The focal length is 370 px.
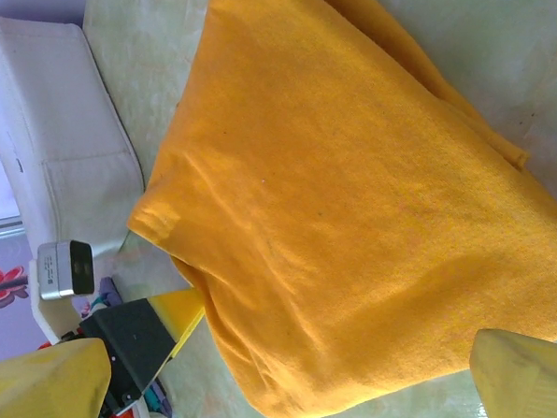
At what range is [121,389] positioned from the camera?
0.226m

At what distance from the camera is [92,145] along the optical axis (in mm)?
355

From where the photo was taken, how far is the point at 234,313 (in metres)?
0.245

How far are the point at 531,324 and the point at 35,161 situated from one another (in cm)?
38.6

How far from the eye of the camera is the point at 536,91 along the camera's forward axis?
12.1cm

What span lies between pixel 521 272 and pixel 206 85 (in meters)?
0.182

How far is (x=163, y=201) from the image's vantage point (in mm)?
268

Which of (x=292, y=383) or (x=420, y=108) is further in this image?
(x=292, y=383)

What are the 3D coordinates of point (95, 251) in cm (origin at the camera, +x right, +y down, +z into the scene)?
(-21.2, 4.9, 42.3)

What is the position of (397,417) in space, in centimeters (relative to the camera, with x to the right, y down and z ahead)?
(6.5, 11.5, 19.7)

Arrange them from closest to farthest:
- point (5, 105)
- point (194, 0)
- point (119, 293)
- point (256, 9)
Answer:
1. point (256, 9)
2. point (194, 0)
3. point (5, 105)
4. point (119, 293)

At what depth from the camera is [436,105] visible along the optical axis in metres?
0.133

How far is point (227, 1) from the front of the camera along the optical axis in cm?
18.9

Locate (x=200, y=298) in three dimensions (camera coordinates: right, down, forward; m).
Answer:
(-0.057, 0.065, 0.265)

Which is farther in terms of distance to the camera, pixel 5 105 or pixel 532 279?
pixel 5 105

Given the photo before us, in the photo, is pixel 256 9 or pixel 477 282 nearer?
pixel 477 282

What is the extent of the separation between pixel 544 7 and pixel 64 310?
0.316m

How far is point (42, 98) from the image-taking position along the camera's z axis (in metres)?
0.351

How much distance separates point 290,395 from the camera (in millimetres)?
224

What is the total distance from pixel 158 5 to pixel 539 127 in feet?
0.932

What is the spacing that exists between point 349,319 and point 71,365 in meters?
0.128

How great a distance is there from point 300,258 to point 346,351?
0.051 m

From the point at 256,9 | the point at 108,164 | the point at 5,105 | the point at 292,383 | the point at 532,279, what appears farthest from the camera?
the point at 5,105
